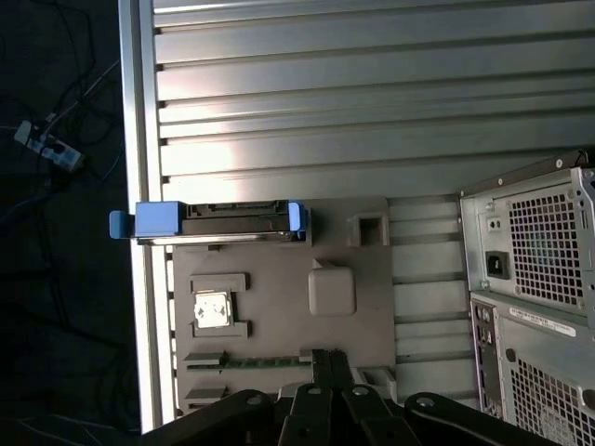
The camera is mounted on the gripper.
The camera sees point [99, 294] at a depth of 121.9 centimetres.
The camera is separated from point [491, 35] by 37.6 centimetres.
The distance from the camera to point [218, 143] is 38.2 centimetres.
